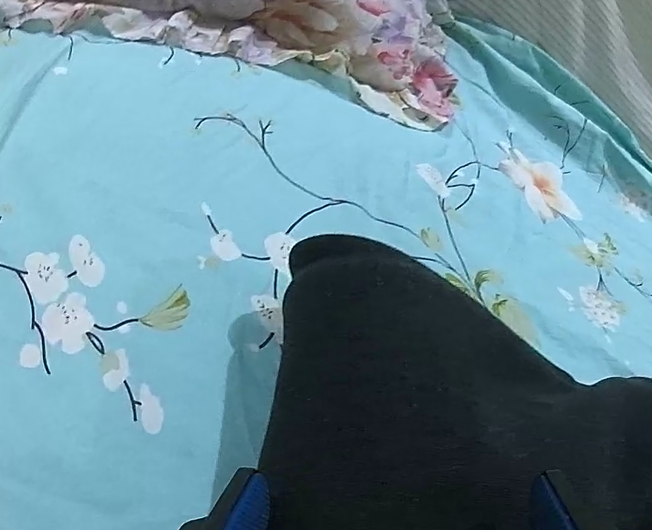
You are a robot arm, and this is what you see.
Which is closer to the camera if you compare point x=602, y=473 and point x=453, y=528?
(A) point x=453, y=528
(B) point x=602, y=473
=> (A) point x=453, y=528
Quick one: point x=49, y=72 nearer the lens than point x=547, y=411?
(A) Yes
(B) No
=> (B) No
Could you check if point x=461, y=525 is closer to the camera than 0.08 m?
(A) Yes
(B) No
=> (B) No
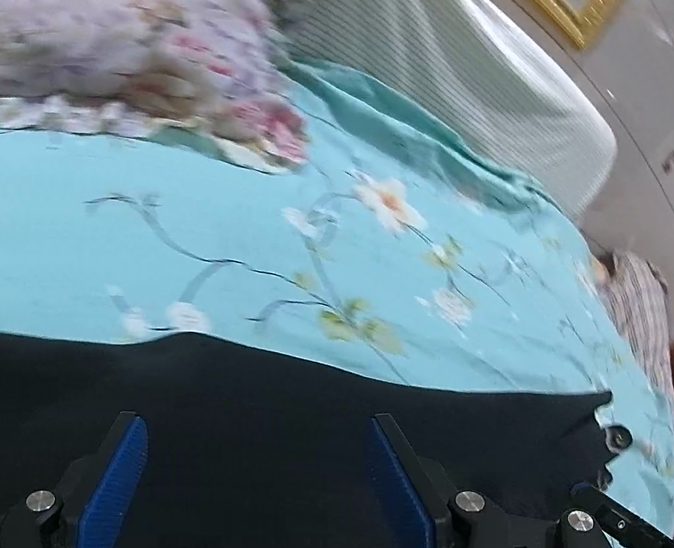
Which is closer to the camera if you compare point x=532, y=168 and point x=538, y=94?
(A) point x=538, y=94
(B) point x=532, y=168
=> (A) point x=538, y=94
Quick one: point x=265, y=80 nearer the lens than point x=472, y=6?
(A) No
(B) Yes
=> (B) Yes
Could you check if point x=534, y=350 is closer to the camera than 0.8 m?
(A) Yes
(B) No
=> (A) Yes
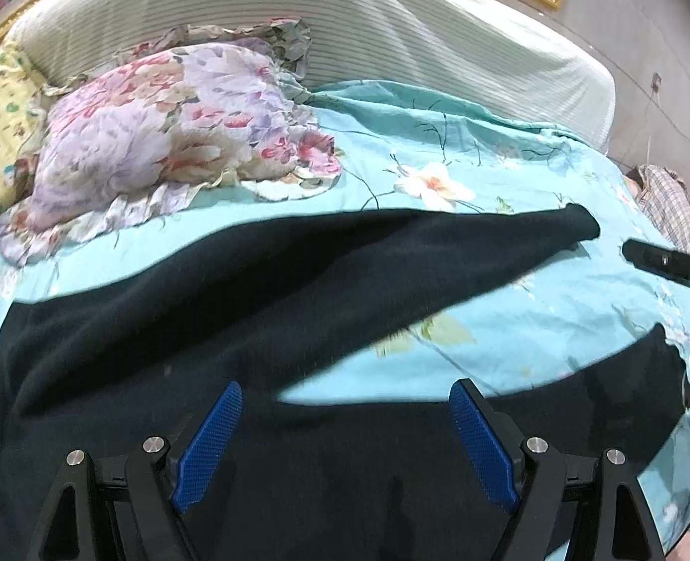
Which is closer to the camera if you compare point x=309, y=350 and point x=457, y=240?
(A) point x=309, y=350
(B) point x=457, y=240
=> (A) point x=309, y=350
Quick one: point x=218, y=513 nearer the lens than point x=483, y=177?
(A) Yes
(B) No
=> (A) Yes
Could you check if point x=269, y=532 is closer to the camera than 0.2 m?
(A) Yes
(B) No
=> (A) Yes
